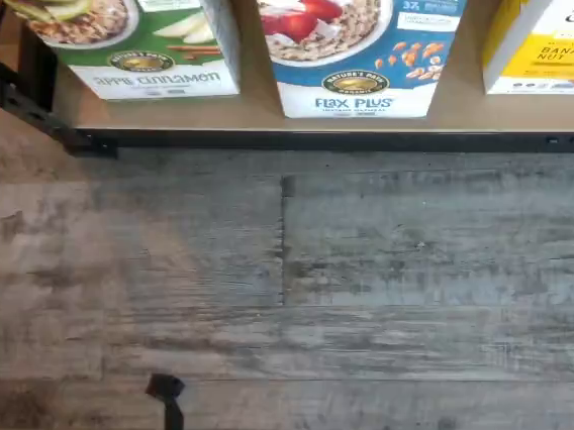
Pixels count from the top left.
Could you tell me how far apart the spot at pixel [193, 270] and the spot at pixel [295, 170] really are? 14.4 cm.
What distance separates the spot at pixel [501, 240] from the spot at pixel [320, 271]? 17.8 cm.
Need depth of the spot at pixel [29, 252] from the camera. 63.4 cm.
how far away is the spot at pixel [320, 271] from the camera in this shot 59.9 cm.
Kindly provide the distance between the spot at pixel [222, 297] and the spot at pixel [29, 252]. 20.4 cm.
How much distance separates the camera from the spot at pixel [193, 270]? 61.2 cm.
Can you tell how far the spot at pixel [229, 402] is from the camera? 59.0 cm.
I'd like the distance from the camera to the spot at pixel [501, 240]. 58.6 cm.
